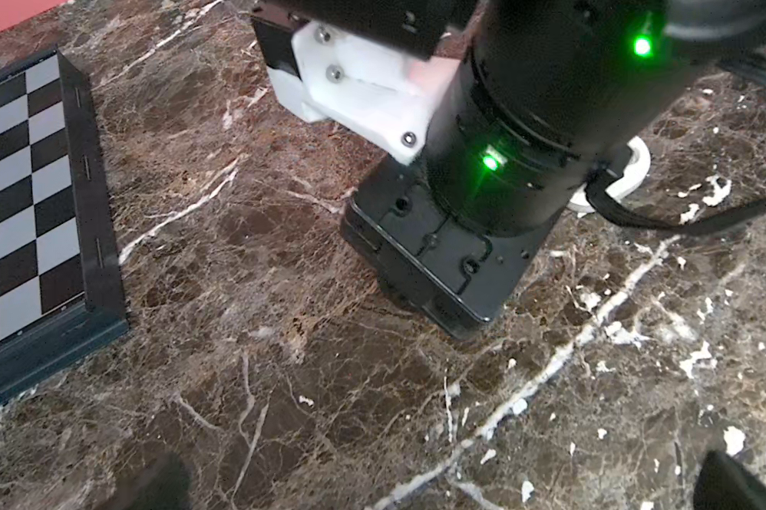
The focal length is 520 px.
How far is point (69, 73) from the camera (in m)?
0.43
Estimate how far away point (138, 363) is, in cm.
32.3
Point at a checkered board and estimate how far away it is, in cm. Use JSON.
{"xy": [2, 231], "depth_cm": 34.4}
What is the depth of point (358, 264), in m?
0.33
